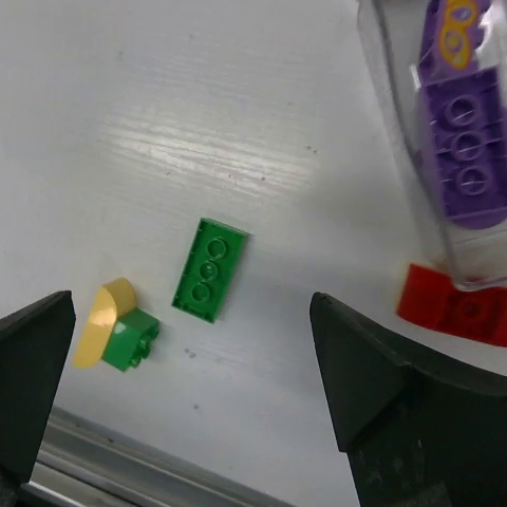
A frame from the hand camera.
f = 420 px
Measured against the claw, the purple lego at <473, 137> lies right.
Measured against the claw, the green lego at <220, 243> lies right.
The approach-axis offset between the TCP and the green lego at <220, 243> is 96 mm.
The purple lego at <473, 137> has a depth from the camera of 187 mm.
